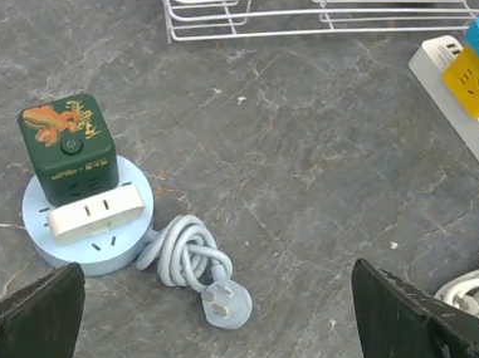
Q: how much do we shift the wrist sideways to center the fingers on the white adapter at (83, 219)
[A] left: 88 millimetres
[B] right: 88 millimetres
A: A
